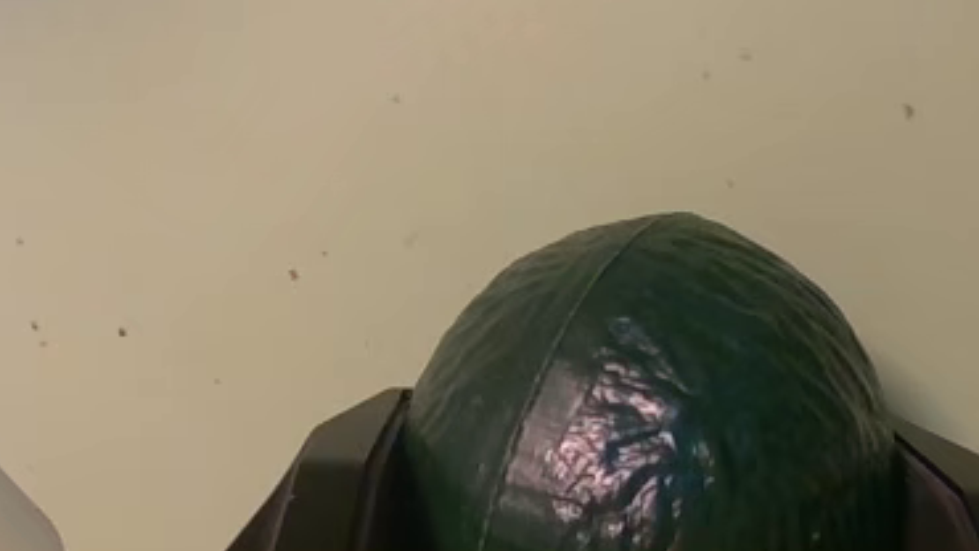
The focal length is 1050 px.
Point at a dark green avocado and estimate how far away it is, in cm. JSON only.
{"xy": [654, 456], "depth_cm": 9.6}
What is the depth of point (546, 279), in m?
0.107
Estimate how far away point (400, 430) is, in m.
0.114
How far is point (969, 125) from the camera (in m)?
0.130
